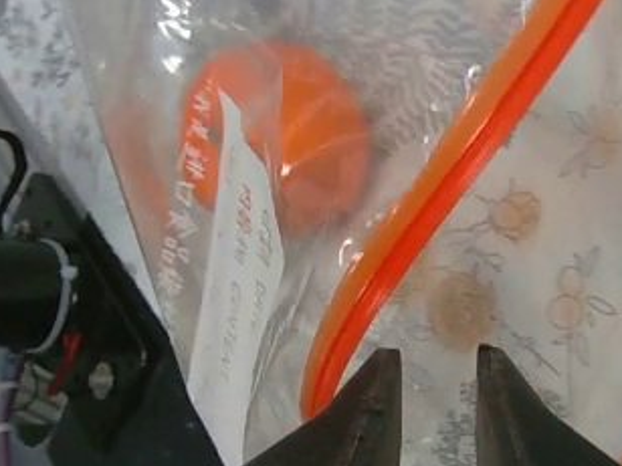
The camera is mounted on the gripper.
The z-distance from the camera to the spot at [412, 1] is 12.6 inches.
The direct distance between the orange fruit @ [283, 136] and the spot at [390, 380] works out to 7.6 inches.
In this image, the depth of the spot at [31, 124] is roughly 22.9 inches.
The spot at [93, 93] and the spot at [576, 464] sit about 18.7 inches from each other.
